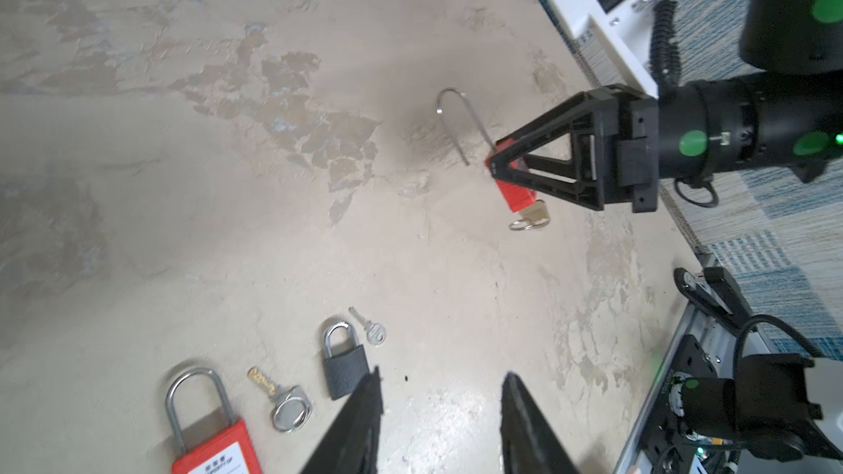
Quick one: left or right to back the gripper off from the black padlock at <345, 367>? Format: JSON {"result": "right"}
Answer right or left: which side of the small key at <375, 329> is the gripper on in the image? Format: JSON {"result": "right"}
